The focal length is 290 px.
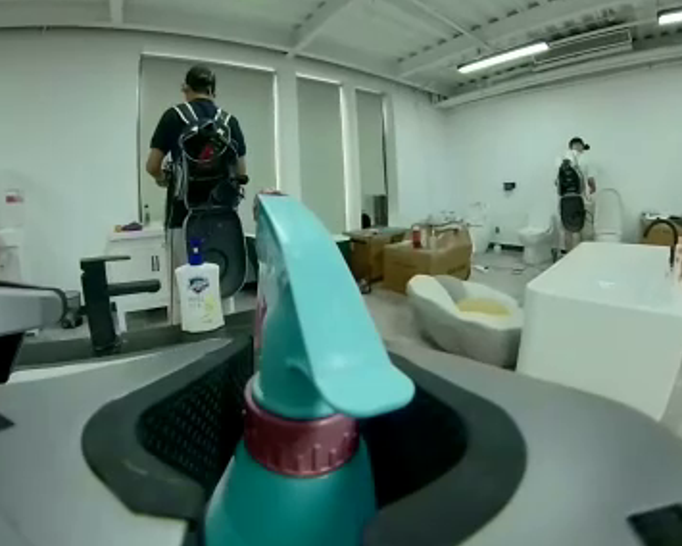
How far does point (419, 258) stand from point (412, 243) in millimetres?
309

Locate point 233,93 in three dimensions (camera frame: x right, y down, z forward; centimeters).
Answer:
(-116.5, -192.5, 260.5)

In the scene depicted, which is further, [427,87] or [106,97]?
[427,87]

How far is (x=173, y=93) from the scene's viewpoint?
2231 mm

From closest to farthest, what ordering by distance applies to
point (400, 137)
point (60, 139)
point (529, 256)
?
1. point (60, 139)
2. point (529, 256)
3. point (400, 137)

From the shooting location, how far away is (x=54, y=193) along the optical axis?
1772 millimetres

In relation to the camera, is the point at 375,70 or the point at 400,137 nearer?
the point at 375,70

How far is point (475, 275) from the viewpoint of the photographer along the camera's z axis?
3335 mm

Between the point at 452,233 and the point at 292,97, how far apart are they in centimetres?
238.3

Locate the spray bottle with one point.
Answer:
(283, 473)

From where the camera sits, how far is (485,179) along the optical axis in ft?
14.030

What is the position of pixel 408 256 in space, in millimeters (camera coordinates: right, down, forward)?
(662, -148, 2882)

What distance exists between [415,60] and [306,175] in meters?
2.251

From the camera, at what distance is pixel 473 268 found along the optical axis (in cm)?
365.0

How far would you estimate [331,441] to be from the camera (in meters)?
0.079

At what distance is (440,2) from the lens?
204.9cm

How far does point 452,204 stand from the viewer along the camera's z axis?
4868 millimetres

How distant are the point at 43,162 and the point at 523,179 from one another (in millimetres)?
5740
